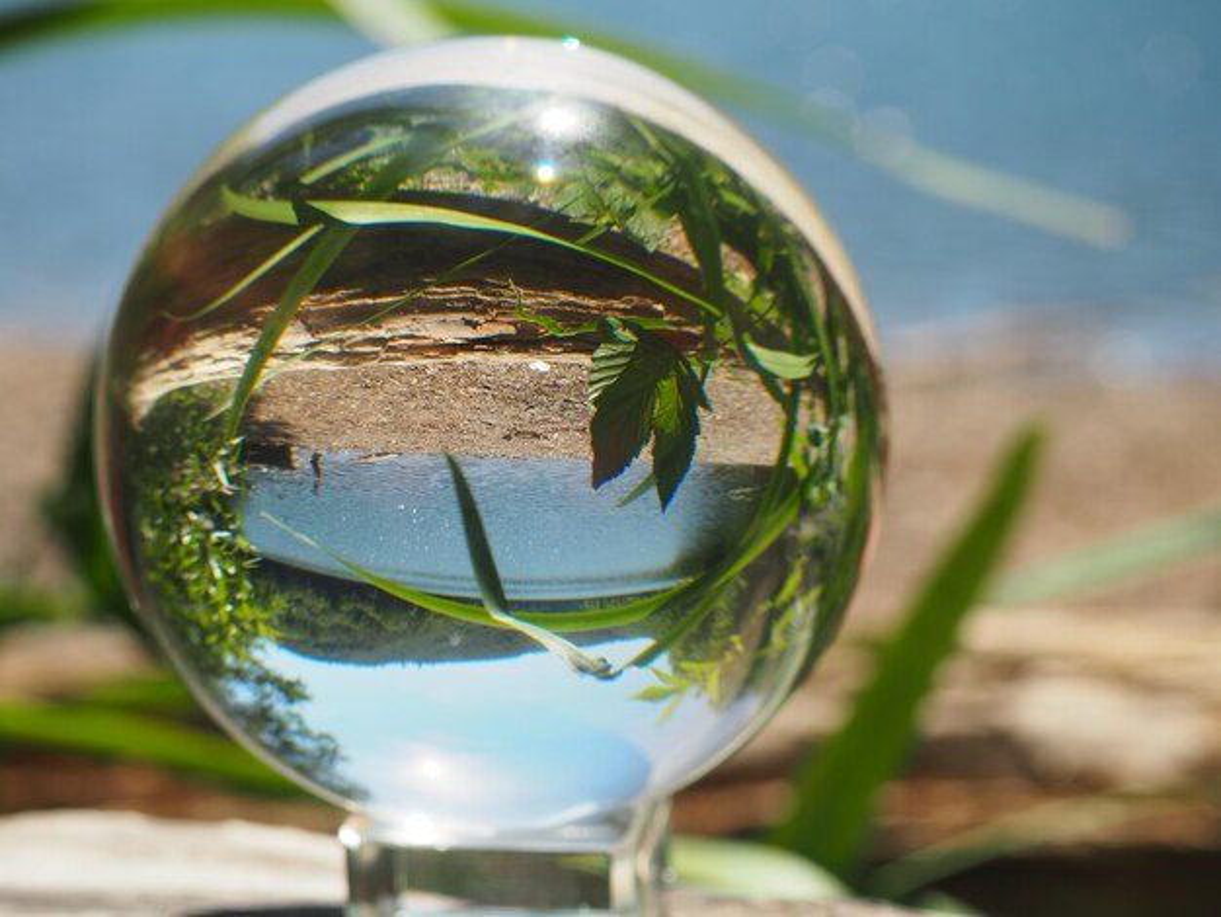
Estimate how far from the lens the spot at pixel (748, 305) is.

Measured from the camera, the spot at pixel (748, 305) is 22.2cm away.

